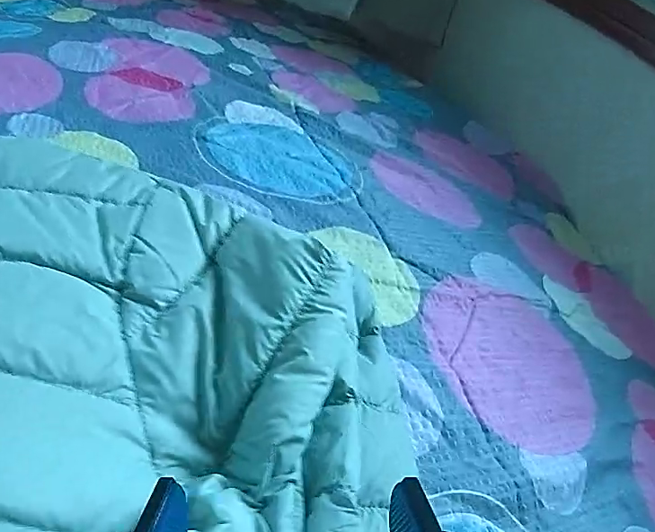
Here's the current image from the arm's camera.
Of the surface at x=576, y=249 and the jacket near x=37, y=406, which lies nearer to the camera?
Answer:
jacket near x=37, y=406
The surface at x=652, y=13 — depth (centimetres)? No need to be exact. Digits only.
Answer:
62
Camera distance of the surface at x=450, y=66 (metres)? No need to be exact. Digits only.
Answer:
1.02
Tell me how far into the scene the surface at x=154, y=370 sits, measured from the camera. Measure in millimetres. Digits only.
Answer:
182
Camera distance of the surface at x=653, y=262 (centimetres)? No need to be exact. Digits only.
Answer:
63
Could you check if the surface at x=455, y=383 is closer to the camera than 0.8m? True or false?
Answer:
True.
